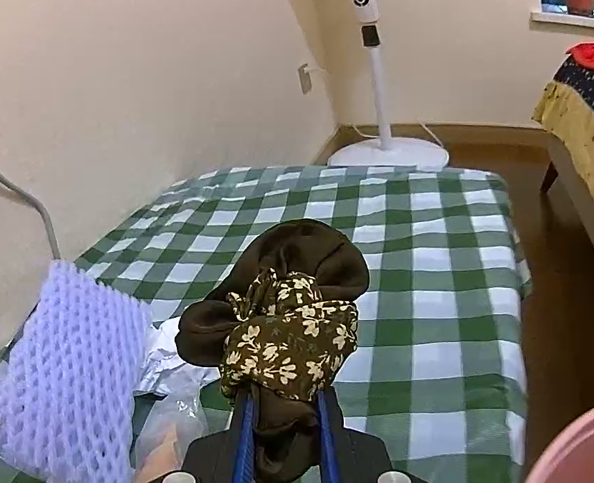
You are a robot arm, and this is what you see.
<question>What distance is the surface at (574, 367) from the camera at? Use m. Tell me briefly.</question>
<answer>The surface at (574, 367) sits 0.634 m from the camera.</answer>
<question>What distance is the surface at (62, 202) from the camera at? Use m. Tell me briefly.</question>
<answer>The surface at (62, 202) sits 0.461 m from the camera.</answer>
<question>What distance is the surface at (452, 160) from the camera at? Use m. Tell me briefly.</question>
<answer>The surface at (452, 160) sits 1.362 m from the camera.</answer>
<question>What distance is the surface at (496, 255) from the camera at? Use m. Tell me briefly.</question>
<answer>The surface at (496, 255) sits 0.343 m from the camera.</answer>
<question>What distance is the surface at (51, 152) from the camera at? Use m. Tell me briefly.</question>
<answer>The surface at (51, 152) sits 0.441 m from the camera.</answer>
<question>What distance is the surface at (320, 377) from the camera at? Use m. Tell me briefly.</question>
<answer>The surface at (320, 377) sits 0.115 m from the camera.</answer>
